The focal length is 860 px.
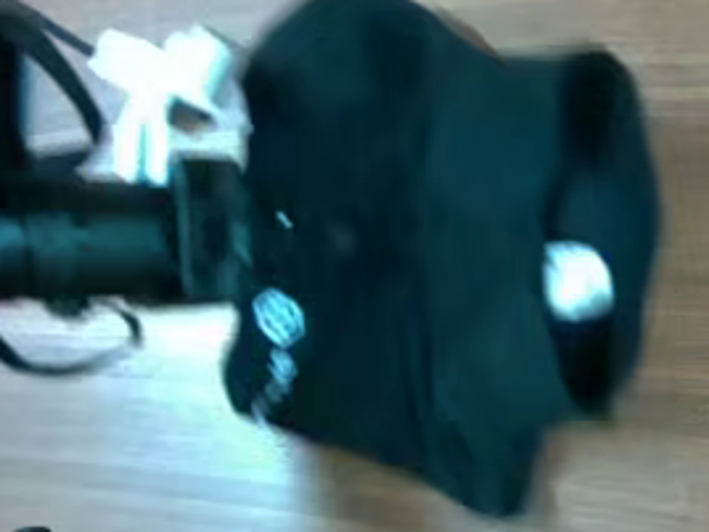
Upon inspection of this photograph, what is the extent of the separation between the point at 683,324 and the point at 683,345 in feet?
0.033

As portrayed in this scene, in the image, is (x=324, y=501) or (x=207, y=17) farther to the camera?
(x=207, y=17)

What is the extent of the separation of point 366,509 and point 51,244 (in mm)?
201

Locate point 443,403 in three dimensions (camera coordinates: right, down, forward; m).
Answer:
(0.040, 0.061, 0.381)

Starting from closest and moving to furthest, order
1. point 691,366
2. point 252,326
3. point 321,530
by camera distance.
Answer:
point 691,366 < point 252,326 < point 321,530

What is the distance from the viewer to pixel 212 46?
408 mm

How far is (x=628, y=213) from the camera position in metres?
0.338

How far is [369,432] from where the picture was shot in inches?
16.49

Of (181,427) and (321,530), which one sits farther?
(181,427)

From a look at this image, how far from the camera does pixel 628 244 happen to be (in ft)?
1.112

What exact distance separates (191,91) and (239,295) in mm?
92

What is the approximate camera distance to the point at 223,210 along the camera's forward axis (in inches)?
15.40

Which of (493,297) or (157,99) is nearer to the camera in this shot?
(493,297)

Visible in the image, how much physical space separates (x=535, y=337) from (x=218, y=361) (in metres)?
0.220

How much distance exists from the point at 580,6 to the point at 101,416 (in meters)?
0.363

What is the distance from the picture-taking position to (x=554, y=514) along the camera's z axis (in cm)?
40.0

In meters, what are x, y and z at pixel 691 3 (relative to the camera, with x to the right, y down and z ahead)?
(0.173, -0.135, 0.418)

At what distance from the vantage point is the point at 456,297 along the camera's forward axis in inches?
14.58

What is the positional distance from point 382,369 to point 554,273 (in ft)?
0.338

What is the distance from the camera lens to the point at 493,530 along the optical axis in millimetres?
412

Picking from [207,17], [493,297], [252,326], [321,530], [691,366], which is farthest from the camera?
[207,17]

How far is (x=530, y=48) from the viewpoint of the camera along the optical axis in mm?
455

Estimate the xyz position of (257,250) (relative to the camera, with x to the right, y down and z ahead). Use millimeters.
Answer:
(-43, -7, 411)
